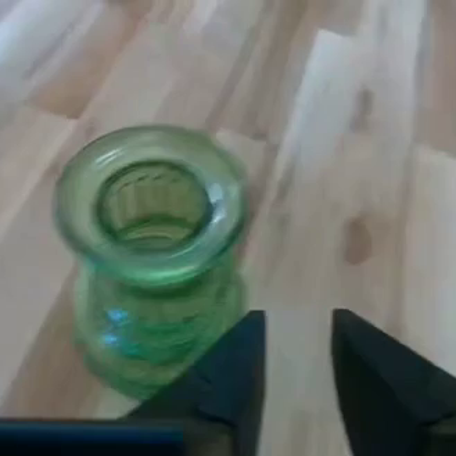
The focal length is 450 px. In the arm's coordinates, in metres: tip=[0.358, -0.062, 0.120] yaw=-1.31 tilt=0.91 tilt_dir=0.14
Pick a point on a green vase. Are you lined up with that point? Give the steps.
Green vase: pixel (151, 185)
Going straight down, the gripper lands at: (243, 430)
Error right in the image ≈ -0.042 m
Error up in the image ≈ 0.040 m
Image right, in the arm's axes = (cos(yaw), sin(yaw)) = (cos(-1.31), sin(-1.31)) = (0.258, -0.966)
Image up, in the arm's axes = (-sin(yaw), cos(yaw)) = (0.966, 0.258)
Move = error right × image right + error up × image up = -0.042 × (0.258, -0.966) + 0.040 × (0.966, 0.258) = (0.028, 0.051) m
Target = tip + move = (0.358, -0.062) + (0.028, 0.051) = (0.386, -0.011) m
Length of the move = √(0.028² + 0.051²) = 0.058 m
Lined up (within 0.02 m)? 0.058 ≥ 0.02, so no
